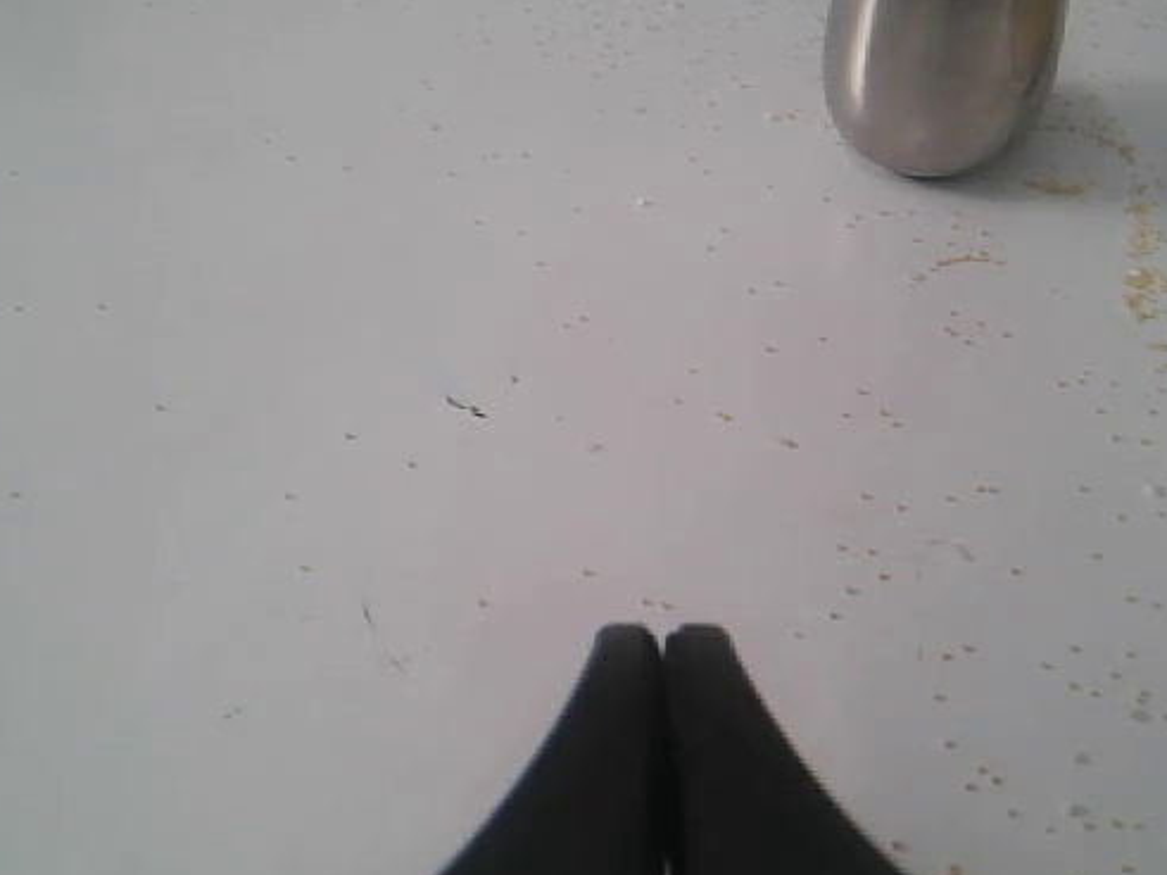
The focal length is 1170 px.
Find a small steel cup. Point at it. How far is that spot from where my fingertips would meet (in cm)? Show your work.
Where the fingertips would meet: pixel (659, 711), depth: about 12.0 cm
Small steel cup: pixel (944, 24), depth: about 34.4 cm
Ahead = object depth - fingertip depth = 34.4 - 12.0 = 22.4 cm
Right of the fingertips: about 8.6 cm
Down from the fingertips: about -14.1 cm
Distance = sqrt(ahead^2 + right^2 + down^2) = sqrt(22.4^2 + 8.6^2 + (-14.1)^2) = 27.8 cm
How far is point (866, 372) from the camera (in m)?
0.331
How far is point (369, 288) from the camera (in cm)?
36.3
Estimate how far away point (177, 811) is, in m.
0.245
